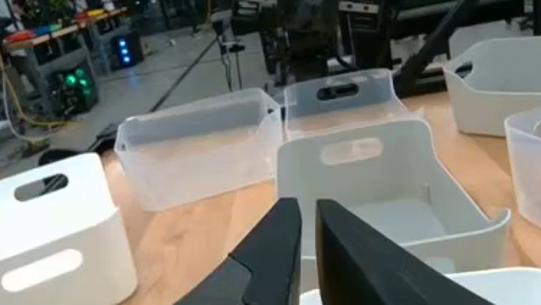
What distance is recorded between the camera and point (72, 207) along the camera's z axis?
0.444 metres

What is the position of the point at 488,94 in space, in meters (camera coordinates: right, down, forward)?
(0.244, -0.065, 0.523)

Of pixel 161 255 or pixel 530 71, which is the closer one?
pixel 161 255

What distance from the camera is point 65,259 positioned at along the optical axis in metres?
0.348

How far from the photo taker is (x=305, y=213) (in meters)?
0.444

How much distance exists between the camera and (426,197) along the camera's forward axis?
0.439 meters

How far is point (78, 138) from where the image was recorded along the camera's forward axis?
3.664 metres

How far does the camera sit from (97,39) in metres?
4.957

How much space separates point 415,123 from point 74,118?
4324 mm

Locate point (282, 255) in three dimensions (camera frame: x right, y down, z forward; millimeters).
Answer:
(2, 17, 77)

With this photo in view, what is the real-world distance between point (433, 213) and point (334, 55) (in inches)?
14.49

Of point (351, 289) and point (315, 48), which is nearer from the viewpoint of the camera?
point (351, 289)

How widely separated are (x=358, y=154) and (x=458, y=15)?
0.388m

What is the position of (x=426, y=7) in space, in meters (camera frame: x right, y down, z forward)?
(0.360, -0.334, 1.073)

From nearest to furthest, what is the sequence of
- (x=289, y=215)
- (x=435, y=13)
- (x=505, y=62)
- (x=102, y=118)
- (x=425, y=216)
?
1. (x=289, y=215)
2. (x=425, y=216)
3. (x=505, y=62)
4. (x=435, y=13)
5. (x=102, y=118)

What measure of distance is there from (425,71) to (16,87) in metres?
4.350

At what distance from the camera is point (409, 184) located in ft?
1.465

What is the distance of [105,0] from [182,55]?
42.83 inches

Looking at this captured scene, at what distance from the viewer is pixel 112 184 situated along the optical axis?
644 millimetres

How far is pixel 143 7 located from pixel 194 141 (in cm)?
446.7

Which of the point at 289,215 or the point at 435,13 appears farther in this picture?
the point at 435,13

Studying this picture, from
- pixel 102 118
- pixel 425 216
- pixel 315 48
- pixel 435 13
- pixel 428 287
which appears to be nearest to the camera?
pixel 428 287

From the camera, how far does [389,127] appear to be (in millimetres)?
430
